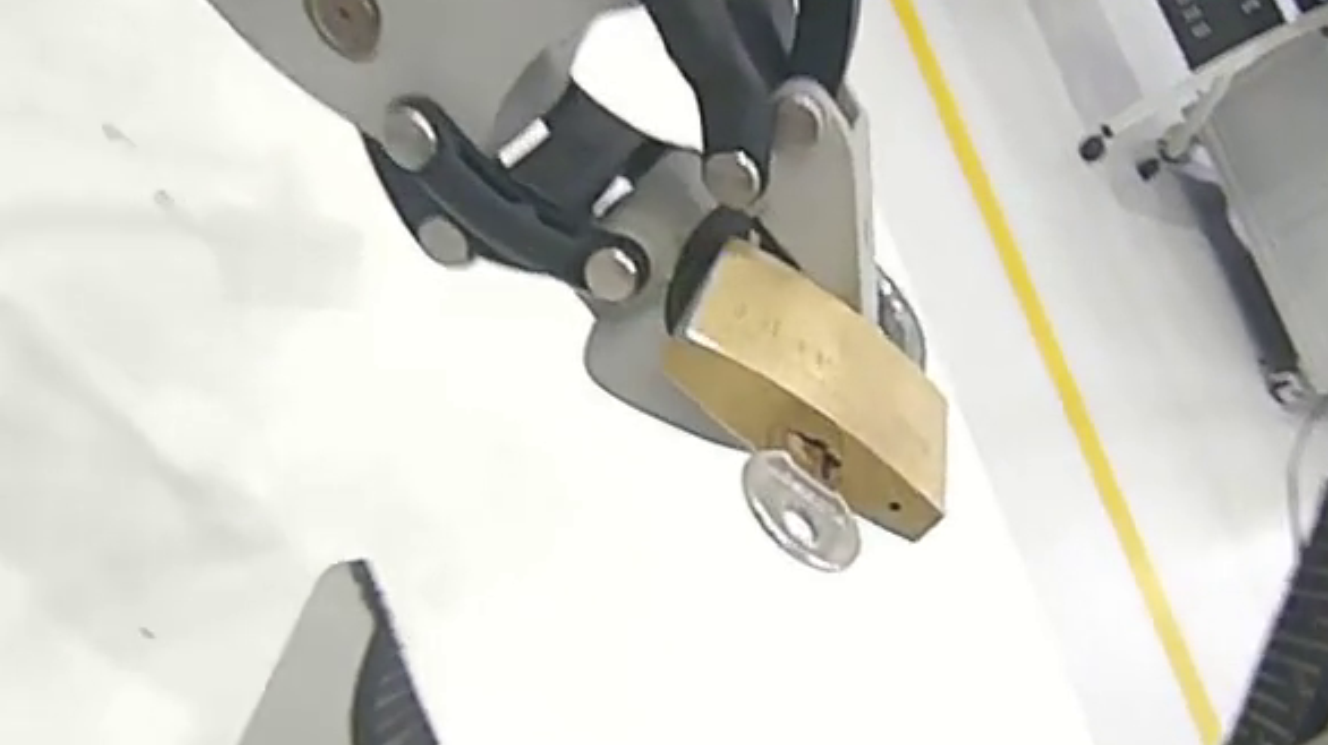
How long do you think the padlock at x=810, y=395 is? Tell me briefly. My estimate is 0.047 m.
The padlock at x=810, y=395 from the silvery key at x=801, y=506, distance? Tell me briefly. ~0.020 m
